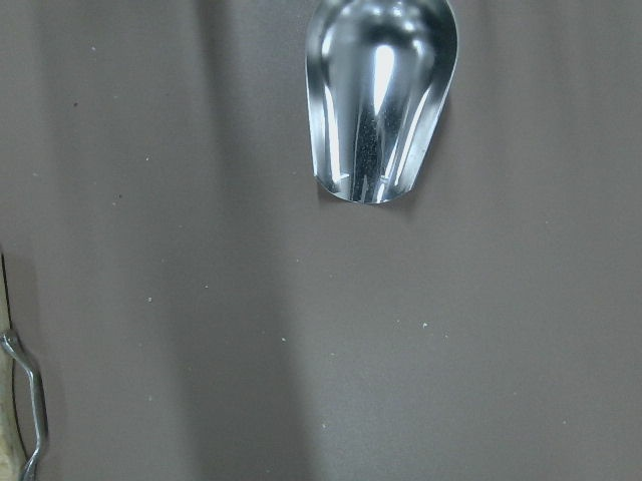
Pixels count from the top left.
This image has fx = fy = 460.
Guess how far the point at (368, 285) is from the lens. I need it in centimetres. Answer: Around 33.1 cm.
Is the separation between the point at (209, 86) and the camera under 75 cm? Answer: Yep.
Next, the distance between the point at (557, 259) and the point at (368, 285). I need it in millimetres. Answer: 132 mm
